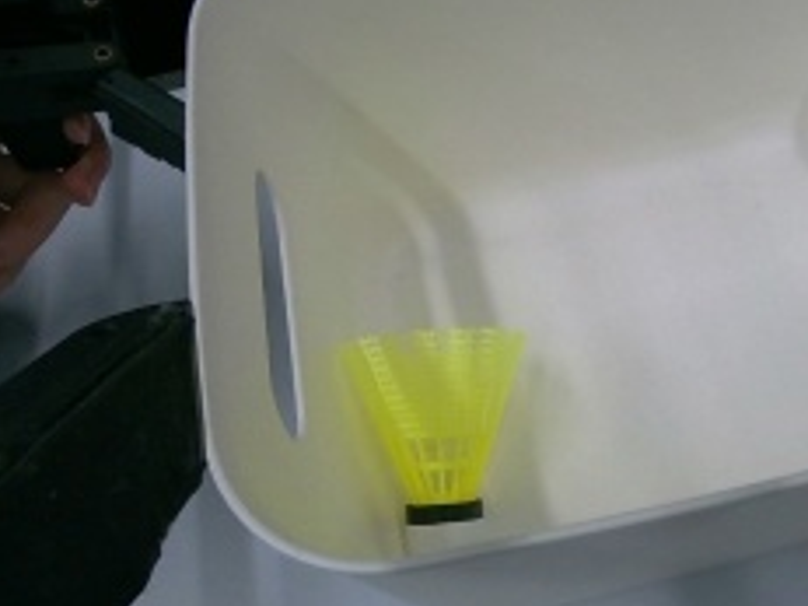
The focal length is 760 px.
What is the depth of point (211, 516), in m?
0.281
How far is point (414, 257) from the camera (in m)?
0.324
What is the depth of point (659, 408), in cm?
28.3
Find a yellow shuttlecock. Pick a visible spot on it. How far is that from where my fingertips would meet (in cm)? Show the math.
Where the fingertips would meet: at (548, 328), depth ≈ 11.2 cm
Yellow shuttlecock: at (435, 411), depth ≈ 24.2 cm
Ahead = object depth − fingertip depth = 24.2 − 11.2 = 13.0 cm
Right of the fingertips ≈ -2.5 cm
Down from the fingertips ≈ 3.6 cm
Distance = √(ahead² + right² + down²) = √(13.0² + (-2.5)² + 3.6²) = 13.7 cm
